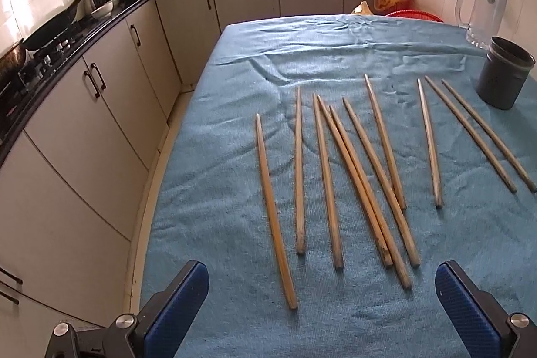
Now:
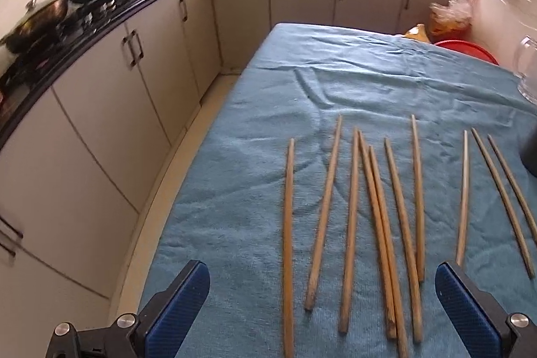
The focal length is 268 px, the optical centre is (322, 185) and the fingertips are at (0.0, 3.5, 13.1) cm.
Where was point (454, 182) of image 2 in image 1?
[416, 122]
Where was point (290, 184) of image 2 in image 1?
[263, 150]
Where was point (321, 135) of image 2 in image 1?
[283, 106]
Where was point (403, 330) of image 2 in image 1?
[398, 256]
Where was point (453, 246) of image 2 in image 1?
[427, 175]
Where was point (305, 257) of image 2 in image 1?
[288, 208]
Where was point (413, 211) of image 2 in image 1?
[381, 151]
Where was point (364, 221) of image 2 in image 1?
[337, 168]
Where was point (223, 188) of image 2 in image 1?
[202, 167]
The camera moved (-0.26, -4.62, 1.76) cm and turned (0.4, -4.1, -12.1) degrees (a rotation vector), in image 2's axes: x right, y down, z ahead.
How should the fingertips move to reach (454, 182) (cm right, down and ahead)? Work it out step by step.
In image 1: (416, 122)
Lens distortion: too large to triangulate
Depth: about 30.0 cm
Right of the camera: about 16.2 cm
Down from the camera: about -0.4 cm
From the fingertips = (right, down, depth) - fingertips = (16.2, -0.4, 30.0) - (0.0, 3.5, 13.1) = (16.2, -3.9, 16.9) cm
If I closed now, would that point be between the fingertips? no
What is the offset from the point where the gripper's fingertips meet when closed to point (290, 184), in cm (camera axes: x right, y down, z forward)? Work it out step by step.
In image 1: (263, 150)
Lens distortion: small
Corrected for the turn = (263, 150) rotated by (-0.4, 4.1, 12.1) degrees = (291, 143)
Parallax in y = 143 - 184 = -41 px
Pixels from centre = 143 - 185 = -42 px
Depth = (focal length * move down - pixels from centre * move ahead) / parallax = (268 * (-4.62) - (-42) * 1.76) / (-41) = (-1238.16 - (-73.92)) / (-41) = -1164.24 / (-41) = 28.4 cm
Right of the camera = (x - centre x) * depth / focal length = (290 - 322) * 28.4 / 268 = -3.4 cm
Down from the camera = (y - centre y) * depth / focal length = (184 - 185) * 28.4 / 268 = -0.1 cm
From the fingertips = (right, down, depth) - fingertips = (-3.4, -0.1, 28.4) - (0.0, 3.5, 13.1) = (-3.4, -3.6, 15.3) cm
If I closed now, would that point be between the fingertips? no
